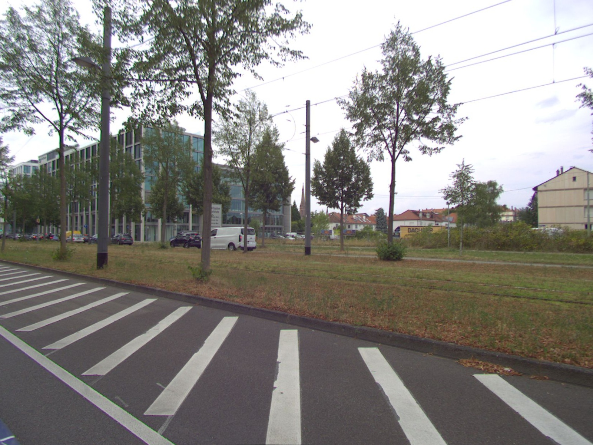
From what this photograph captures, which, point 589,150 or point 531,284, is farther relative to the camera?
point 589,150

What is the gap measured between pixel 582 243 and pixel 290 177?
25.3m

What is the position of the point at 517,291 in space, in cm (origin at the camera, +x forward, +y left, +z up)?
(817, -465, -142)

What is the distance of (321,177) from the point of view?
32.9 metres

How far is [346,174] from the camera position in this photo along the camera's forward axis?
32851mm

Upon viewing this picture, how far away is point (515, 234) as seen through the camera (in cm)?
3378

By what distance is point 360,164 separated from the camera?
3285cm

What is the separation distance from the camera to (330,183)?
33359mm

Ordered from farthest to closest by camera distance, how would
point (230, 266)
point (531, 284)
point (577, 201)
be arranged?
point (577, 201), point (230, 266), point (531, 284)

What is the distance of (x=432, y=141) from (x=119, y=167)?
30.0 meters

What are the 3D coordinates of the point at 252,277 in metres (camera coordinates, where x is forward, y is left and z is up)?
(10.82, 1.31, -1.56)

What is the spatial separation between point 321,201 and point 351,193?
278 cm

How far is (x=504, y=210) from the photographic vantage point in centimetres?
7206

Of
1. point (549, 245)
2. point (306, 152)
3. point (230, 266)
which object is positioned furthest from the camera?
point (549, 245)

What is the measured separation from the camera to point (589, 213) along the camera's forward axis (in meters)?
63.4

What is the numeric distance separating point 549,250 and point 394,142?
22.0m

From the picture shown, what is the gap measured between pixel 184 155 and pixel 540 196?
6298cm

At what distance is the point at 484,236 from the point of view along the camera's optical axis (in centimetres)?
3617

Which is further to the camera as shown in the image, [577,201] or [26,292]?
[577,201]

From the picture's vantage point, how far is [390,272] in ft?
39.5

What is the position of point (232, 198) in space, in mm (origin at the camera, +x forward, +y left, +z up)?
(47462, 8317, 3014)

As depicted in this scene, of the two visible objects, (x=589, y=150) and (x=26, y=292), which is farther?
(x=589, y=150)

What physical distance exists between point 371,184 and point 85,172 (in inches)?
1092
